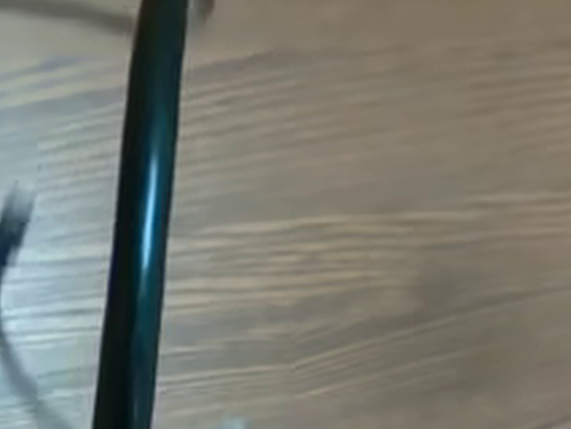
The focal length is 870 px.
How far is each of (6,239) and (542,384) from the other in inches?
15.65

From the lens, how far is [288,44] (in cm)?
62.6

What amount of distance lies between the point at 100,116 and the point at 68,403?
0.179 metres

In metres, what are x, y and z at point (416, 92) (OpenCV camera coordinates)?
(0.094, -0.091, 0.671)

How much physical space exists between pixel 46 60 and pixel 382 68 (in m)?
0.253

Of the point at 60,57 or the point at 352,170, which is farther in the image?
the point at 352,170

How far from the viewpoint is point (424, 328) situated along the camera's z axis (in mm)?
629

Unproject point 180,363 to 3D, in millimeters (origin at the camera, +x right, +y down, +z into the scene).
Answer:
(-66, 92, 537)

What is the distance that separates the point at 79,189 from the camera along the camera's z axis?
1.731 feet

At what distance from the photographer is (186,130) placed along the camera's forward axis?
0.573 metres

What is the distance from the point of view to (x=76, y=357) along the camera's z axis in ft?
1.661

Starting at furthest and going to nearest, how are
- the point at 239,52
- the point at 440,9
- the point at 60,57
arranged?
the point at 440,9 → the point at 239,52 → the point at 60,57

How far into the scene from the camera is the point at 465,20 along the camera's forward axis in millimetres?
709

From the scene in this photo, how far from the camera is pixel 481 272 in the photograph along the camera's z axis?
66.3 cm

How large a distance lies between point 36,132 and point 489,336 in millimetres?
350

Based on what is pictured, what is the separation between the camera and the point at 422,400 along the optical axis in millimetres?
615

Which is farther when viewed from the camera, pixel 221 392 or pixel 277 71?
pixel 277 71

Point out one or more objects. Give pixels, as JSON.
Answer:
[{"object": "cable", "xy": [143, 218]}]
